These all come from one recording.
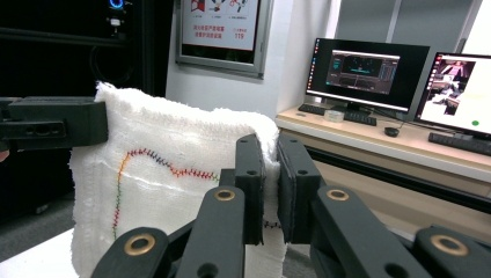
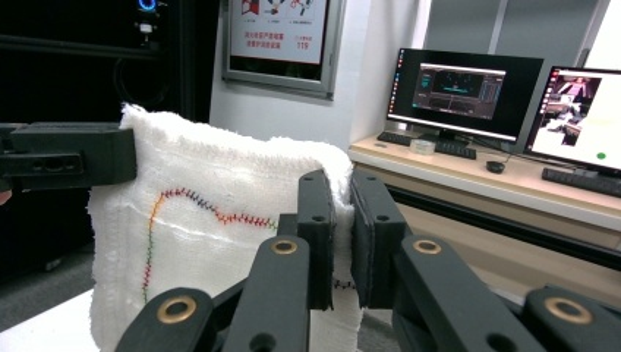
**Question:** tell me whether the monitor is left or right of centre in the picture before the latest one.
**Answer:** Right.

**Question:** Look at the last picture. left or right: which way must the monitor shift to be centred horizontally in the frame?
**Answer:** Left.

